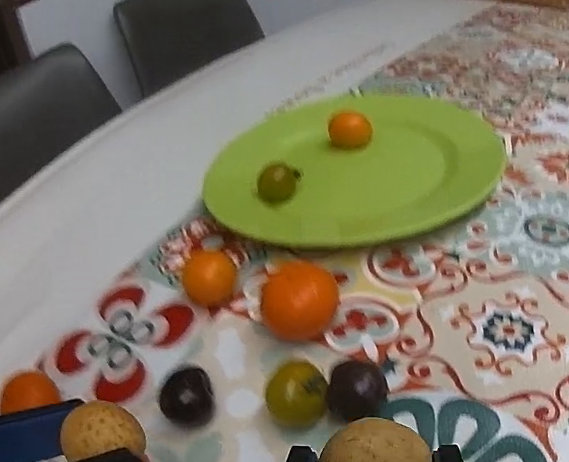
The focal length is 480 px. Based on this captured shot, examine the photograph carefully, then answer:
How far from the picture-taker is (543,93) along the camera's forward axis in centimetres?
44.3

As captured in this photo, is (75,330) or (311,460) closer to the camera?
(311,460)

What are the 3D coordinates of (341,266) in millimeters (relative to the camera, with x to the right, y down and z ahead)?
(33, 21, 281)

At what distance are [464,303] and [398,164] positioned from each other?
0.145 meters

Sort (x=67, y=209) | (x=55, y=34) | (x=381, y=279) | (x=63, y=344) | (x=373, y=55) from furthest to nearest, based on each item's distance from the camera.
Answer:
(x=55, y=34)
(x=373, y=55)
(x=67, y=209)
(x=63, y=344)
(x=381, y=279)

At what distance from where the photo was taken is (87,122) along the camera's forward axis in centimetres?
91.9

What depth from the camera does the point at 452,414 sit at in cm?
18.7

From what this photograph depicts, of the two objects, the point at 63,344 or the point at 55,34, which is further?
the point at 55,34

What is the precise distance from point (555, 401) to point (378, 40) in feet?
2.014

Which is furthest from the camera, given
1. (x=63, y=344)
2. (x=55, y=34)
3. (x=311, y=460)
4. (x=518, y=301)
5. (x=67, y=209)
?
(x=55, y=34)

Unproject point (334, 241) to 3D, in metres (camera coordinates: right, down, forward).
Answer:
(0.028, 0.006, 0.268)

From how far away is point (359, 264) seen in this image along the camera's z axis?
0.279 m

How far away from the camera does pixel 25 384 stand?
0.222 meters

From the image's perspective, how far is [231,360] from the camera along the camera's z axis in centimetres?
24.3

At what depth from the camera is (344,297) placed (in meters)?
0.260

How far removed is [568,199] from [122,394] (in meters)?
0.308

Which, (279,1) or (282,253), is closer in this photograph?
(282,253)

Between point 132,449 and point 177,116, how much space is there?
487mm

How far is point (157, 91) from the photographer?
3.609 ft

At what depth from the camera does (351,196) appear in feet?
1.084

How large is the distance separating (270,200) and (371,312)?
123 mm

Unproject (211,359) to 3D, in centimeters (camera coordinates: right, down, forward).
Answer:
(-4.0, 6.6, 24.6)

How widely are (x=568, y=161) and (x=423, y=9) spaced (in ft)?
2.089
